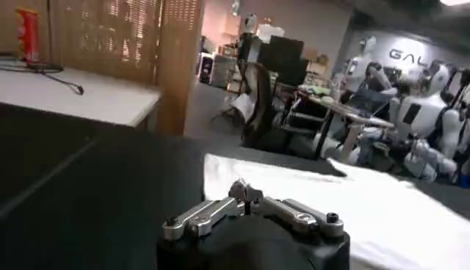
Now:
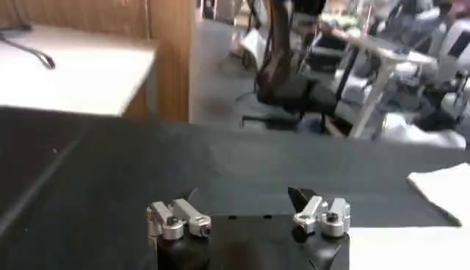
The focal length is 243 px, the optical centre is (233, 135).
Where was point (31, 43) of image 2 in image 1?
[63, 78]
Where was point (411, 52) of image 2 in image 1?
[372, 116]
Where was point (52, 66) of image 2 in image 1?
[81, 93]
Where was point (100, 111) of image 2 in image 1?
[117, 124]
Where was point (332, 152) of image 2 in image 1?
[289, 164]
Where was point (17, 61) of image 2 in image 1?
[53, 88]
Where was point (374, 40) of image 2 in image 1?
[342, 106]
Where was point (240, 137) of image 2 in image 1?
[221, 149]
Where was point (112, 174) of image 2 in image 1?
[127, 157]
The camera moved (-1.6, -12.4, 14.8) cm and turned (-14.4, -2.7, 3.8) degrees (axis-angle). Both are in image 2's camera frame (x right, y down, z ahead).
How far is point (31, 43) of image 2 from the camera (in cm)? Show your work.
Same point in image 1: (63, 78)
Lens distortion: small
With the camera's turn undone = (63, 78) rotated by (14.4, 2.7, -3.8) degrees = (60, 24)
Parallax in x = 60 - 31 = 29 px
Pixels from centre = 60 - 233 = -173 px
Depth = (focal length * move right - pixels from centre * move ahead) / parallax = (243 * (-1.6) - (-173) * 14.8) / 29 = (-388.8 - (-2560.4)) / 29 = 2171.6 / 29 = 74.9 cm
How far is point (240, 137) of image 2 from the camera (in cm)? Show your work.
Same point in image 1: (221, 149)
Lens distortion: small
With the camera's turn undone = (221, 149) rotated by (14.4, 2.7, -3.8) degrees = (231, 88)
Parallax in y = 88 - 137 = -49 px
Pixels from centre = 88 - 135 = -47 px
Depth = (focal length * move down - pixels from centre * move ahead) / parallax = (243 * (-12.4) - (-47) * 14.8) / (-49) = (-3013.2 - (-695.6)) / (-49) = -2317.6 / (-49) = 47.3 cm
